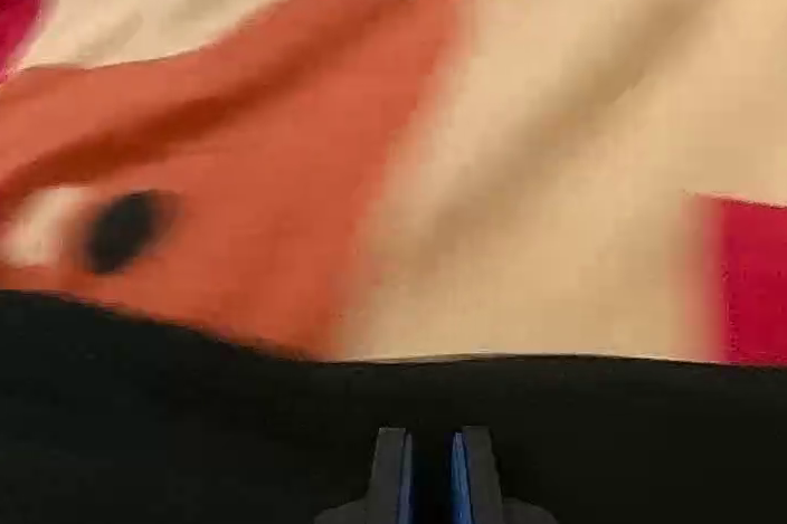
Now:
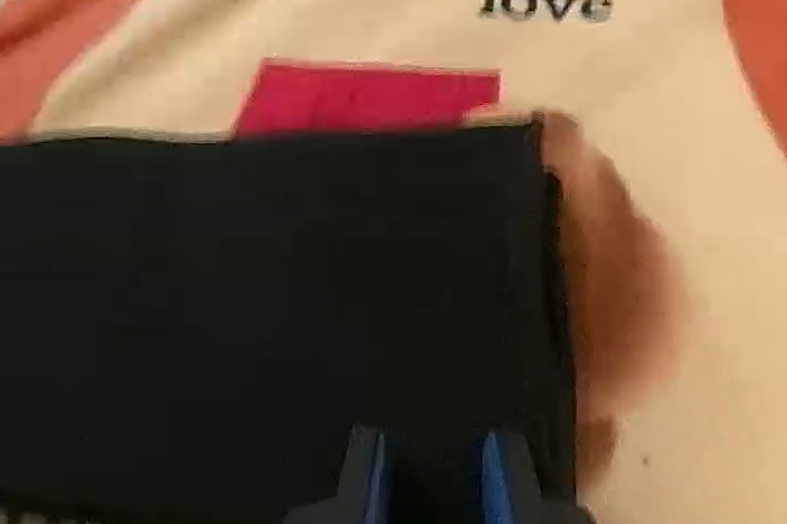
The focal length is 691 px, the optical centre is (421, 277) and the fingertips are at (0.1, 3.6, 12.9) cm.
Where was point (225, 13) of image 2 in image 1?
[618, 106]
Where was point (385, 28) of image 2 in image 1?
out of view
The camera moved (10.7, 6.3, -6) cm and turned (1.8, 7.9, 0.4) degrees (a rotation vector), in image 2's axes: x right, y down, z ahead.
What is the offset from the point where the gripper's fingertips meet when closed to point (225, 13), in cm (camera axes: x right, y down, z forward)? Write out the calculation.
Match in image 1: (618, 106)
Lens distortion: too large to triangulate
Estimated depth ≈ 25.4 cm
Right of the camera ≈ -7.9 cm
Down from the camera ≈ -10.6 cm
Offset = (right, down, depth) − fingertips = (-7.9, -10.6, 25.4) − (0.1, 3.6, 12.9) = (-8.0, -14.2, 12.5) cm
Between the fingers? no
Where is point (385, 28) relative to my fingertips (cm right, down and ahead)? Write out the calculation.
Match in image 1: out of view, so can't triangulate
Estimated depth ≈ 25.3 cm
Right of the camera ≈ -1.4 cm
Down from the camera ≈ -9.6 cm
Offset = (right, down, depth) − fingertips = (-1.4, -9.6, 25.3) − (0.1, 3.6, 12.9) = (-1.5, -13.2, 12.4) cm
Between the fingers? no
